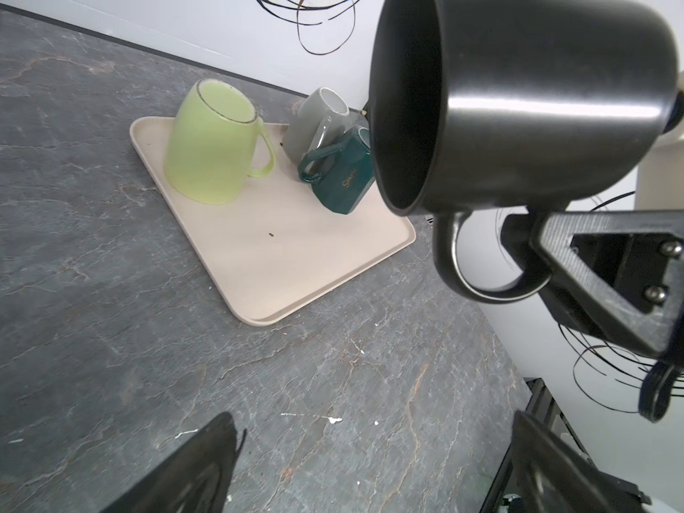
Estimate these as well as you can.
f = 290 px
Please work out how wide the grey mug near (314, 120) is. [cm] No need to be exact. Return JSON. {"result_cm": 7}
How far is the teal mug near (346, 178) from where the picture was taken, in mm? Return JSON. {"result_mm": 424}
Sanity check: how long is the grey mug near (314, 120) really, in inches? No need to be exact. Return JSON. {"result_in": 5}
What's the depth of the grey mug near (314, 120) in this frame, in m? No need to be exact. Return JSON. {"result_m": 0.42}
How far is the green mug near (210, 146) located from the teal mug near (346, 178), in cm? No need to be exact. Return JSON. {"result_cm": 18}
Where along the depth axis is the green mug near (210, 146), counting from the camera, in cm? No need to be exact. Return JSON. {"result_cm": 29}
